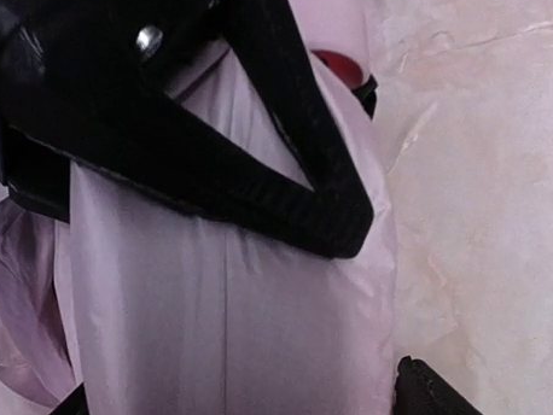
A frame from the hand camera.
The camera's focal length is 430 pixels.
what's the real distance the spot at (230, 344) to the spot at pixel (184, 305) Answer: Somewhere around 0.012 m.
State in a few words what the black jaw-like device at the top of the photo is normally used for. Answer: Gripping and holding objects
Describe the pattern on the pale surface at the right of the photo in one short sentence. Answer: It has a mottled, marble-like pattern with faint streaks.
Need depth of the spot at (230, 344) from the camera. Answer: Depth: 0.079 m.
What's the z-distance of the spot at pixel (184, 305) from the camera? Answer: The camera is 0.075 m from the spot at pixel (184, 305).
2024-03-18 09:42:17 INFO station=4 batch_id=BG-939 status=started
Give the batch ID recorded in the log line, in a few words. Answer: BG-939
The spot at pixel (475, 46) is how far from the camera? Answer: Looks like 0.131 m.
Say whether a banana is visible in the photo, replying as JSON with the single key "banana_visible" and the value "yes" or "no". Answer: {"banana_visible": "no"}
